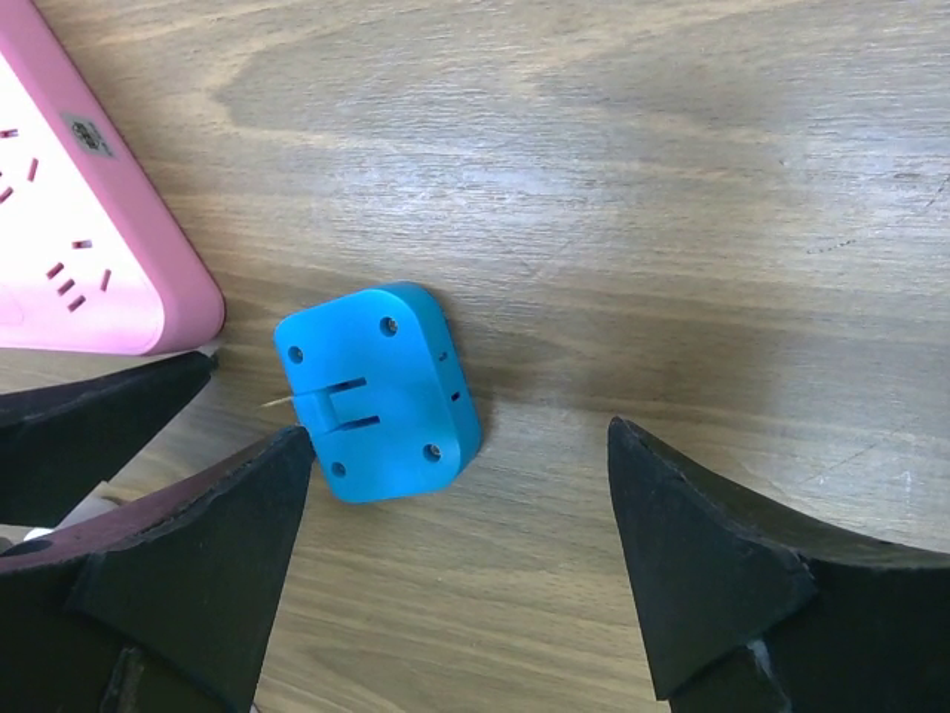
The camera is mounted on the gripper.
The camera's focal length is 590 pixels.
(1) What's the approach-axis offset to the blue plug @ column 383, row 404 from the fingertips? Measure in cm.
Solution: Estimated 2.2 cm.
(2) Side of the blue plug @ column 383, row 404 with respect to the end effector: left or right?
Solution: That's left.
